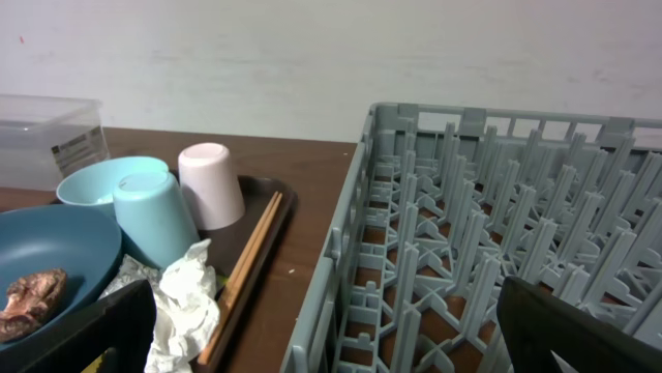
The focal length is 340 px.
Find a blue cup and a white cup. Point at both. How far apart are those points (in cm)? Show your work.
Blue cup: at (155, 221), depth: about 30.8 cm
White cup: at (208, 175), depth: about 35.7 cm
Offset in the image plane: about 5.3 cm
Depth offset = 35.7 - 30.8 = 4.9 cm
Distance = sqrt(offset in the image plane^2 + depth offset^2) = sqrt(5.3^2 + 4.9^2) = 7.2 cm
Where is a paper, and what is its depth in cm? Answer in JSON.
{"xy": [184, 286], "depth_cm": 27.4}
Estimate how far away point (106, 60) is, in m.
0.618
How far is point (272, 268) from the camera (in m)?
0.341
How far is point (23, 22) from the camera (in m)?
0.604
